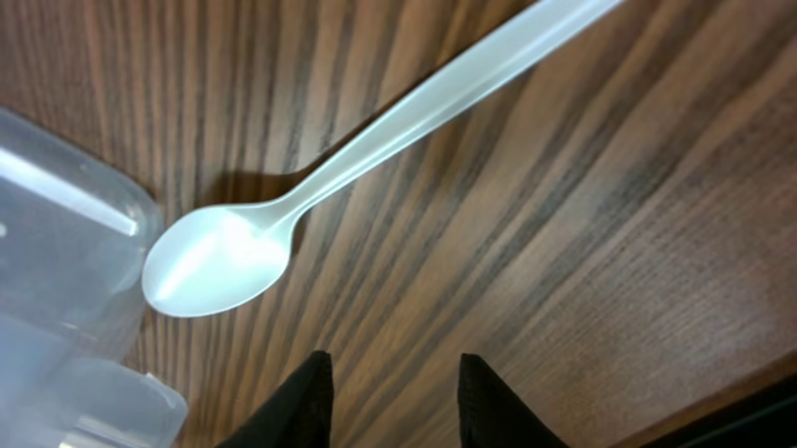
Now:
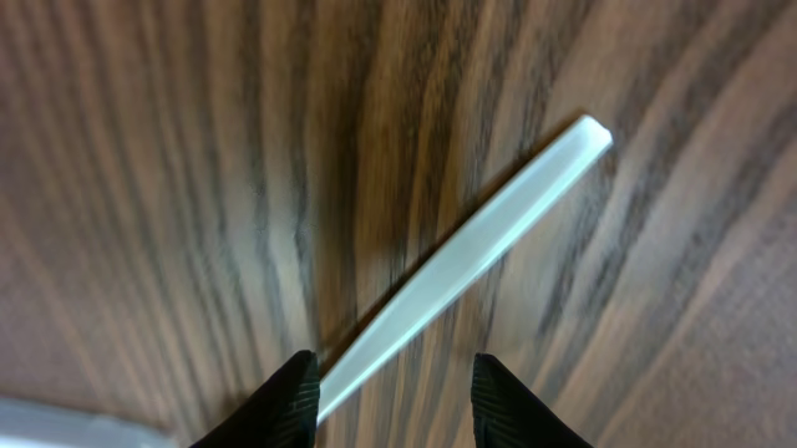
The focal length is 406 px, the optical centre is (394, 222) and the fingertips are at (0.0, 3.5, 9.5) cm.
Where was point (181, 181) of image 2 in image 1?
out of view
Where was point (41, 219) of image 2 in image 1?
out of view
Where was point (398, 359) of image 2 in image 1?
[374, 172]
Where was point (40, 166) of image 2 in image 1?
out of view
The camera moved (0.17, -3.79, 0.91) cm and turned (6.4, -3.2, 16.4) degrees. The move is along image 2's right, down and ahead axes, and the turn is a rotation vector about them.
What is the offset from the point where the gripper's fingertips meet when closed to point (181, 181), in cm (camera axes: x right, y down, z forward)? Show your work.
Same point in image 1: out of view, so can't triangulate
Estimated depth: about 7.6 cm
Right of the camera = (x - centre x) * depth / focal length = (181 - 394) * 7.6 / 406 = -4.0 cm
Down from the camera = (y - centre y) * depth / focal length = (181 - 222) * 7.6 / 406 = -0.8 cm
Offset = (right, down, depth) - fingertips = (-4.0, -0.8, 7.6) - (0.0, 3.5, 9.5) = (-4.0, -4.3, -1.9) cm
Between the fingers? no
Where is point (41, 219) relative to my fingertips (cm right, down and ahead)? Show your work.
Same point in image 1: out of view, so can't triangulate
Estimated depth: about 8.3 cm
Right of the camera = (x - centre x) * depth / focal length = (41 - 394) * 8.3 / 406 = -7.2 cm
Down from the camera = (y - centre y) * depth / focal length = (219 - 222) * 8.3 / 406 = -0.1 cm
Offset = (right, down, depth) - fingertips = (-7.2, -0.1, 8.3) - (0.0, 3.5, 9.5) = (-7.2, -3.6, -1.2) cm
Between the fingers? no
